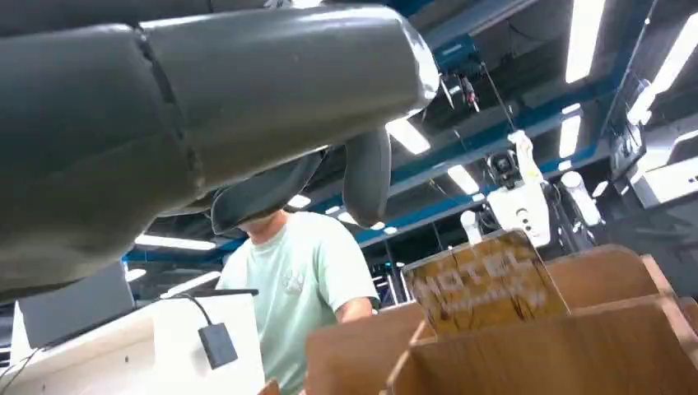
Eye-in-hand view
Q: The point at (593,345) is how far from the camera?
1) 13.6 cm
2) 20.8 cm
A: 1)
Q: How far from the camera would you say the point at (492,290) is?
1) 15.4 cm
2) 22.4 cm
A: 1)
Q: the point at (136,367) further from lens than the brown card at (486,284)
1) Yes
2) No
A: 1)
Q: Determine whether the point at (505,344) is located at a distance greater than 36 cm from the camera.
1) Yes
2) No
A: 2)
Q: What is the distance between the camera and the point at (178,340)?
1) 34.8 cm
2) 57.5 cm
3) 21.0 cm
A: 2)
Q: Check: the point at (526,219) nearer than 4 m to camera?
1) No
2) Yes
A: 2)
